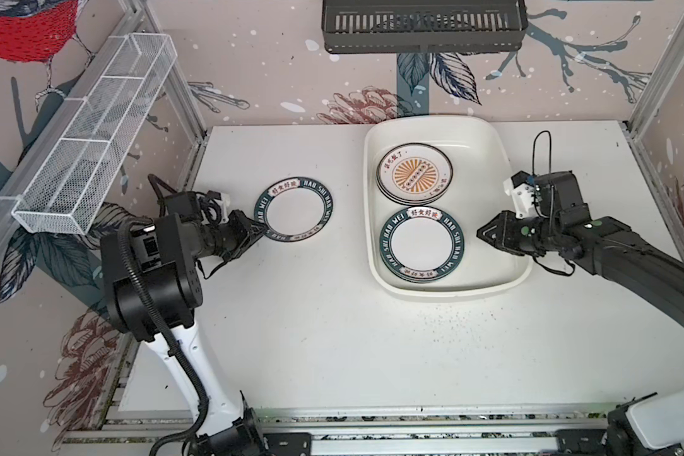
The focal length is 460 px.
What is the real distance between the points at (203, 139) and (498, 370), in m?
0.934
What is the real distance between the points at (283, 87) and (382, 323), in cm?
63.9
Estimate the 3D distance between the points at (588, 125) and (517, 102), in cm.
19.9
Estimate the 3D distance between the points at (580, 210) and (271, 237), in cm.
64.4
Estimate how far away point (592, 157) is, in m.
1.177
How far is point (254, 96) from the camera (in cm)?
121.0
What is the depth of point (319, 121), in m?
1.270
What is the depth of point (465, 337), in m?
0.881
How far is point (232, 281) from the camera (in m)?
0.960
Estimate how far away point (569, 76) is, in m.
1.163
